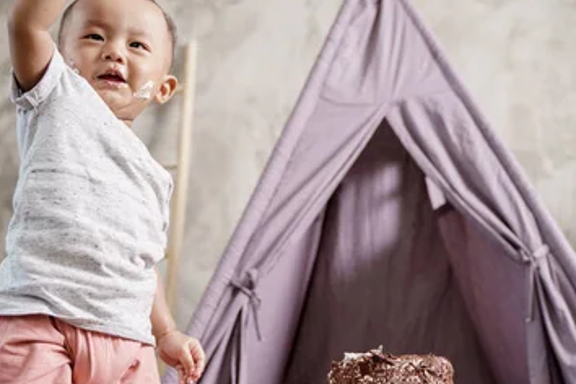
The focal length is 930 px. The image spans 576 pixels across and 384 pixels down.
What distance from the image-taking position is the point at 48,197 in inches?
48.3

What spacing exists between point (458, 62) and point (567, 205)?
586 mm

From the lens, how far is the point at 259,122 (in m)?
3.15

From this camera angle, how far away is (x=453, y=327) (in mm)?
2418

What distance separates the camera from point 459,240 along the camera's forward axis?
2.31m

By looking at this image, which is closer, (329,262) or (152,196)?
(152,196)

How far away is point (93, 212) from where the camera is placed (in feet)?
4.06

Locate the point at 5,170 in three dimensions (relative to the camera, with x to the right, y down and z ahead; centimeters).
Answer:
(-99, -8, 327)

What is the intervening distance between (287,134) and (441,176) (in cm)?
36

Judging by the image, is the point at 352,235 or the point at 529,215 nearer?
the point at 529,215

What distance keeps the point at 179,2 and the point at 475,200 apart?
1.65 m

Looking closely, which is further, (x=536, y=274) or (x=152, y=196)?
(x=536, y=274)

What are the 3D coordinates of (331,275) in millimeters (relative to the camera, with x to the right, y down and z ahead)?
(112, 218, 2431)

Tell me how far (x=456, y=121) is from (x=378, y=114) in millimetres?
181

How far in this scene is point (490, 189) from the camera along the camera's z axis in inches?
80.1

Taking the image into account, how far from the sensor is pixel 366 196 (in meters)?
2.42

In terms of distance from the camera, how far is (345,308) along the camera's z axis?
2.43m

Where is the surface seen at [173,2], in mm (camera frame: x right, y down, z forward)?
(-407, -673, 3314)

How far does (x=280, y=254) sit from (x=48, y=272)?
928 mm

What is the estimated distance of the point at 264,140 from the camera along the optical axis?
10.3 ft

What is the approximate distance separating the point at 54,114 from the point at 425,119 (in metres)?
1.11

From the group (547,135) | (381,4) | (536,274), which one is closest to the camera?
(536,274)

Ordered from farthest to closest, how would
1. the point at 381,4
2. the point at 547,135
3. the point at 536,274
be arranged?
the point at 547,135 → the point at 381,4 → the point at 536,274
